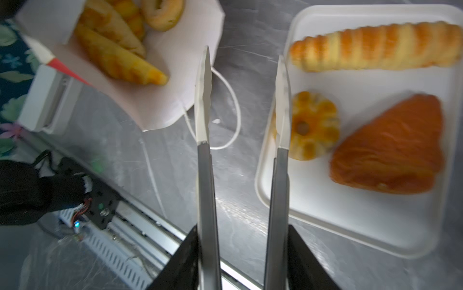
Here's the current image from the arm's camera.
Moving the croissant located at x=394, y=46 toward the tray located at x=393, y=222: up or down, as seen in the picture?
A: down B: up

A

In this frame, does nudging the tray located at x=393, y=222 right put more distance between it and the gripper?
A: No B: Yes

B

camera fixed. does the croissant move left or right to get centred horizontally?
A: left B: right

A

